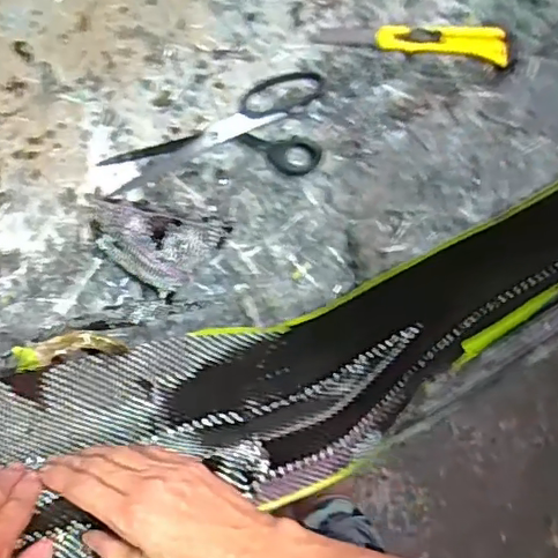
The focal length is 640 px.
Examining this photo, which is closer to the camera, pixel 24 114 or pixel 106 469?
pixel 106 469

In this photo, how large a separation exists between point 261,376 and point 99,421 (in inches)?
5.31

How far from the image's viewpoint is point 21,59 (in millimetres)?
646

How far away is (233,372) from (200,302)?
0.14 meters

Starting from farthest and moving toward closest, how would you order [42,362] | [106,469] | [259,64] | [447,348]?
1. [259,64]
2. [447,348]
3. [42,362]
4. [106,469]

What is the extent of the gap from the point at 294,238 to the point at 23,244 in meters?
0.27

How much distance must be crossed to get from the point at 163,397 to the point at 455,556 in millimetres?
1169

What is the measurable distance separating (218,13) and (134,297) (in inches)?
12.08

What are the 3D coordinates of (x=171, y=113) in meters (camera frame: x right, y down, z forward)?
(-0.112, -0.168, 0.676)

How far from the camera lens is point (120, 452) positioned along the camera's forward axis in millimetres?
430

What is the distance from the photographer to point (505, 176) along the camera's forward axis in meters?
0.72

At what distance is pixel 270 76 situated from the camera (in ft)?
2.27

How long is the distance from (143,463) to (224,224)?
0.30 m

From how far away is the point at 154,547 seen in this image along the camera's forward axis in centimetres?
38.1

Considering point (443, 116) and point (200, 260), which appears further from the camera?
point (443, 116)

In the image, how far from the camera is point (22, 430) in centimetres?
45.5

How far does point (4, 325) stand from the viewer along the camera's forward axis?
0.61m

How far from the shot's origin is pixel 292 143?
67.8 cm

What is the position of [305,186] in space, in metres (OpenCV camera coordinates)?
(0.025, -0.093, 0.682)

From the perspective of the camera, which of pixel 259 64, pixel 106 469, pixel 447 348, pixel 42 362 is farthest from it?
pixel 259 64

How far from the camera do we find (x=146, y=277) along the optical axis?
2.081 feet

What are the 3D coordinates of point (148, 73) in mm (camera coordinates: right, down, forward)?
(-136, -210, 676)

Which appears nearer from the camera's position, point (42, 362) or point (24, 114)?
point (42, 362)
